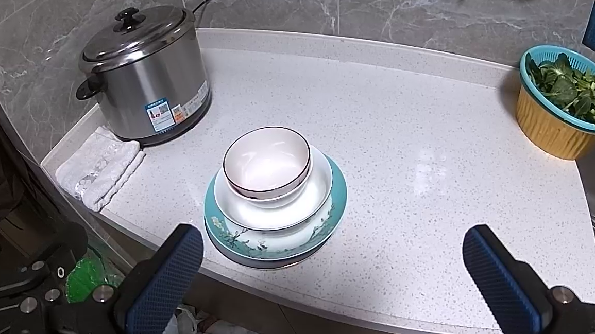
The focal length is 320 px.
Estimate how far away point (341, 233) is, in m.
0.433
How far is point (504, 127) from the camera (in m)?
0.591
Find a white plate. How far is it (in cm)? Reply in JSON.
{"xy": [237, 208], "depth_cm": 38.9}
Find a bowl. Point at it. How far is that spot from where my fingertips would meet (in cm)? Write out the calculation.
Where the fingertips would meet: at (334, 224), depth ≈ 12.9 cm
Bowl: at (266, 164), depth ≈ 42.4 cm
Forward = object depth − fingertip depth = 42.4 − 12.9 = 29.5 cm
Right of the fingertips ≈ -8.9 cm
Down from the fingertips ≈ 0.1 cm
Distance = √(forward² + right² + down²) = √(29.5² + (-8.9)² + 0.1²) = 30.8 cm
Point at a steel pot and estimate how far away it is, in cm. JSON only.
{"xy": [143, 66], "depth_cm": 45.3}
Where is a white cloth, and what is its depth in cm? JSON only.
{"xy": [103, 164], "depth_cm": 49.2}
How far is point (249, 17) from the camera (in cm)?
77.4
